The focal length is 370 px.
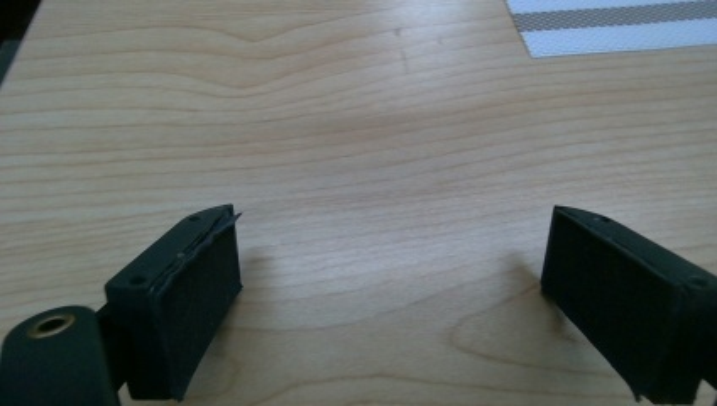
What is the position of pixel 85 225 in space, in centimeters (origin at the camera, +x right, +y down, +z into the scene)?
(-8.2, 0.7, 10.9)

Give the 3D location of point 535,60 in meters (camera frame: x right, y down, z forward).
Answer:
(0.067, -0.055, 0.139)

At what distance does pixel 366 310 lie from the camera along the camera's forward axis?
3.84 inches

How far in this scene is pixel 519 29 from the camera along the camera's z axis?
14.7 centimetres

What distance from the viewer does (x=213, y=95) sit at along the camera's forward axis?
13.2 centimetres

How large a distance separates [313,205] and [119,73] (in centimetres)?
9.5

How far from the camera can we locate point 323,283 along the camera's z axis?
101 mm

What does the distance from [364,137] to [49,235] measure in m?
0.10

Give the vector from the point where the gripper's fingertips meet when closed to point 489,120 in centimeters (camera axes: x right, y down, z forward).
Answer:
(3.5, -3.6, 1.2)

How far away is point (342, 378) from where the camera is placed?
9.0 centimetres

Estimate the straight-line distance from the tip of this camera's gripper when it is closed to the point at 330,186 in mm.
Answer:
22

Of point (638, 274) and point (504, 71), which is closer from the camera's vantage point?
point (638, 274)

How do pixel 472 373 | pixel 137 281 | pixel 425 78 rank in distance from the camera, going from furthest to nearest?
pixel 425 78 > pixel 472 373 > pixel 137 281

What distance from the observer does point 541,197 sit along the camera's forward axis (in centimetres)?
11.2

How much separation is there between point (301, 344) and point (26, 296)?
0.08 metres

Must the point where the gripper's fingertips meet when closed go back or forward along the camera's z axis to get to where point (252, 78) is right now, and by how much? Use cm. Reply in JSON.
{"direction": "forward", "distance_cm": 2.3}

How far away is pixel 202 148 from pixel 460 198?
8.6 cm

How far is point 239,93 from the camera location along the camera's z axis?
0.435 ft

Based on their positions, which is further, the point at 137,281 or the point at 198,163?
the point at 198,163

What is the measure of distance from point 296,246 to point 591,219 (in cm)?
7.4

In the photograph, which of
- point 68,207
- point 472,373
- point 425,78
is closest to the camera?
point 472,373

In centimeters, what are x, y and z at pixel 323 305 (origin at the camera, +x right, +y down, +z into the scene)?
(-0.9, 2.7, 9.8)

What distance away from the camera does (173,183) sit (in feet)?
0.38

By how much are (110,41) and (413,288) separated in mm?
152

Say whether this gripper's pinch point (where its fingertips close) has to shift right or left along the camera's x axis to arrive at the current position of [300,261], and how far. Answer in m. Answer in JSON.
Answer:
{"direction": "left", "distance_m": 0.026}

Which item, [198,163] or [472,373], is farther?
[198,163]

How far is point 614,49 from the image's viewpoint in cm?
14.1
